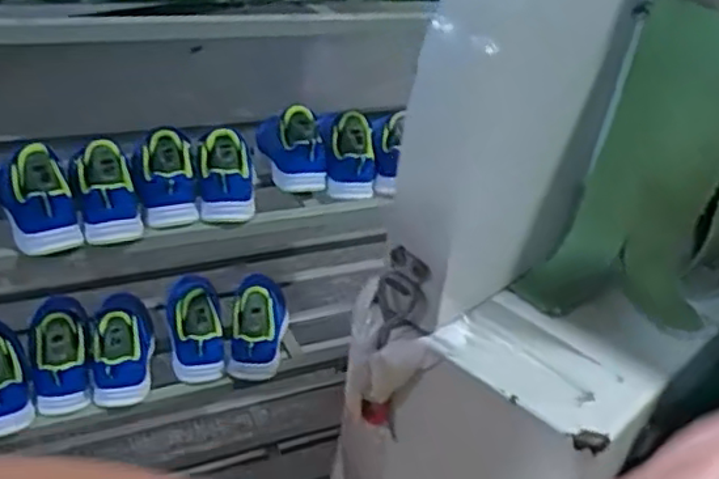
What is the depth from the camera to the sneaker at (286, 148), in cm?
98.4
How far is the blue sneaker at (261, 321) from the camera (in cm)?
103.4
